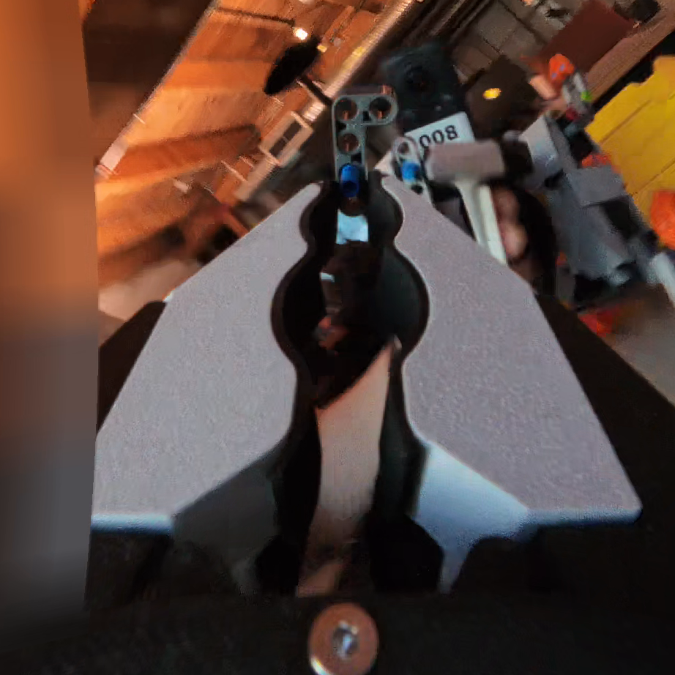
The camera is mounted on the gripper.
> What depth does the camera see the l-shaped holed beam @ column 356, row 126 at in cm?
Around 13.0 cm.
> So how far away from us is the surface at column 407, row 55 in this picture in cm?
The surface at column 407, row 55 sits about 32.3 cm away.
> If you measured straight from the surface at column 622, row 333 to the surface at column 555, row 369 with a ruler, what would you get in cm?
~37.6 cm
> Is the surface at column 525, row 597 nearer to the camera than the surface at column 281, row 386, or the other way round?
The surface at column 525, row 597 is closer.
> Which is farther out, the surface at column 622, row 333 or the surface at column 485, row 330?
The surface at column 622, row 333 is further away.
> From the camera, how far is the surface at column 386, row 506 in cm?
Roughly 44.5 cm from the viewpoint.
